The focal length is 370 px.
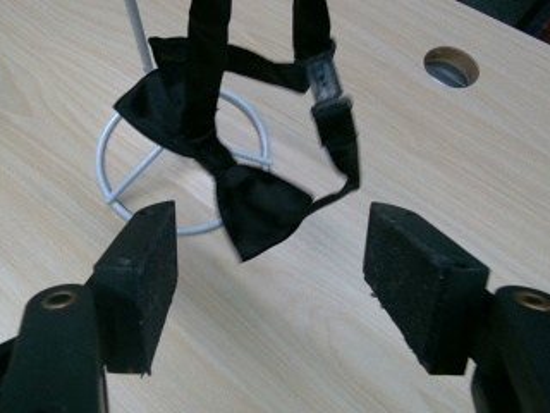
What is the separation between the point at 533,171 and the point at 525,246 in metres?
0.068

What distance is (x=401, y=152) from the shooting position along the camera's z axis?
315 millimetres

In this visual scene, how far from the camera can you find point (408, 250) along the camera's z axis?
0.084m

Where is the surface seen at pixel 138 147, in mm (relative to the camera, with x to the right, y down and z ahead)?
(-111, -48, 294)

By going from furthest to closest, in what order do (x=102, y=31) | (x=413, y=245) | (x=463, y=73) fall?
(x=463, y=73)
(x=102, y=31)
(x=413, y=245)

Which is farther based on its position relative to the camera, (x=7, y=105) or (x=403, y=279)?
(x=7, y=105)

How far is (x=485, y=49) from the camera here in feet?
1.213

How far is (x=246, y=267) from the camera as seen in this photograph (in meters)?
0.263

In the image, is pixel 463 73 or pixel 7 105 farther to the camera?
pixel 463 73

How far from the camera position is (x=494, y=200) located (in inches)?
11.97

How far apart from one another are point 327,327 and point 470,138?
201 millimetres

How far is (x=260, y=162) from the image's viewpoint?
295 millimetres

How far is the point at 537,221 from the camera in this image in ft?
0.985

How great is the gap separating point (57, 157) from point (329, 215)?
219 millimetres

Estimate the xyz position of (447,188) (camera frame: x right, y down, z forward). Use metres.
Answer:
(0.134, -0.014, 0.304)

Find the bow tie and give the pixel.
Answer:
[255, 203]

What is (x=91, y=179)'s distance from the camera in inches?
10.97

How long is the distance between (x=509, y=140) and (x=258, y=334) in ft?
0.857
